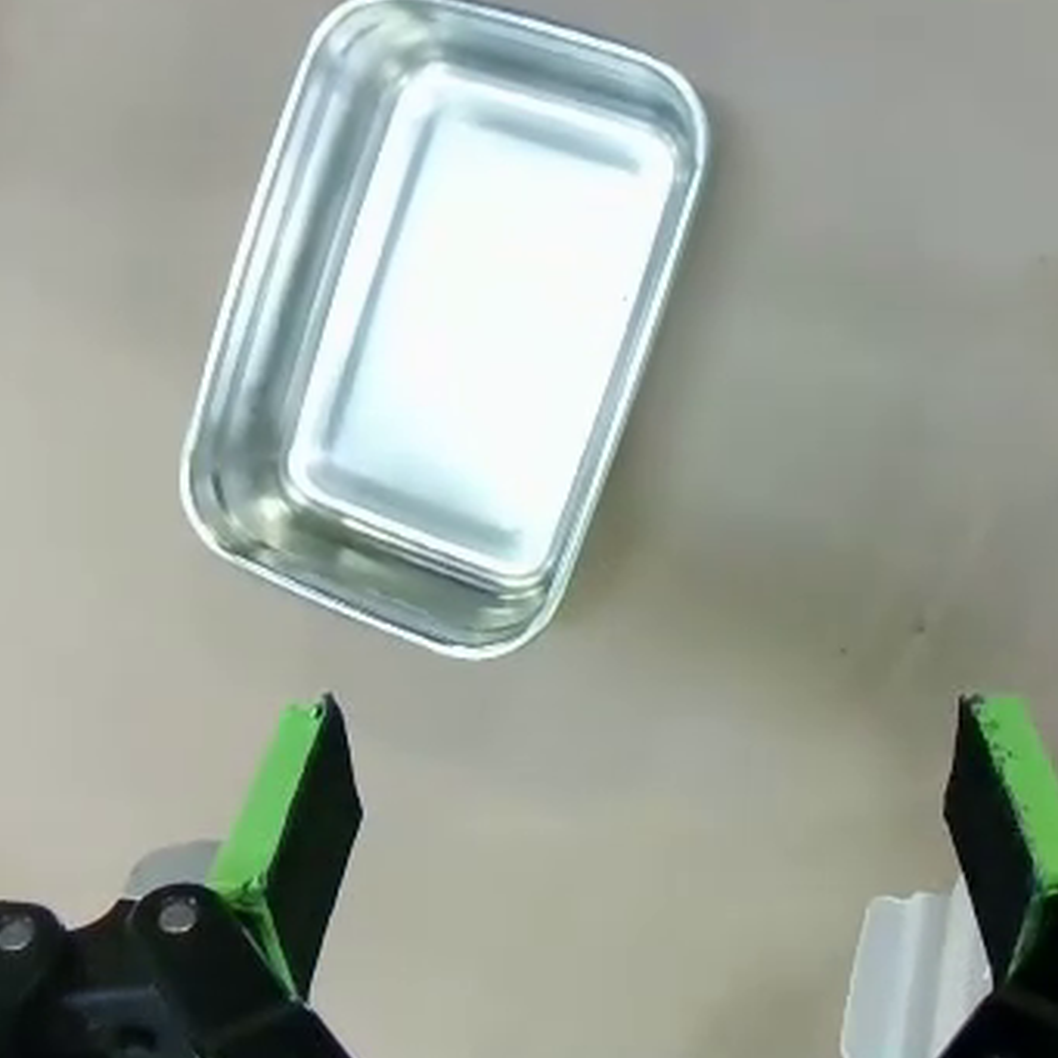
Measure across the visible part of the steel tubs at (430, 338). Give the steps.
Real size ≈ 18.7 cm
Edge pixels: (339, 612), (536, 20)
Size in pixels = √((536 - 339)² + (612 - 20)²) = 624 px
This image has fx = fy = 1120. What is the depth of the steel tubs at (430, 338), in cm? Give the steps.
Depth = focal length · real size / size in pixels = 1120 · 18.7 / 624 = 33.6 cm
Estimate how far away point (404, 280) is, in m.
0.376
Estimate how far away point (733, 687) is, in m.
0.365
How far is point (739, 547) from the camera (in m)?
0.362
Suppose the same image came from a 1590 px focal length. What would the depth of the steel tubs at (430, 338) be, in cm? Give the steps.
Depth = focal length · real size / size in pixels = 1590 · 18.7 / 624 = 47.6 cm
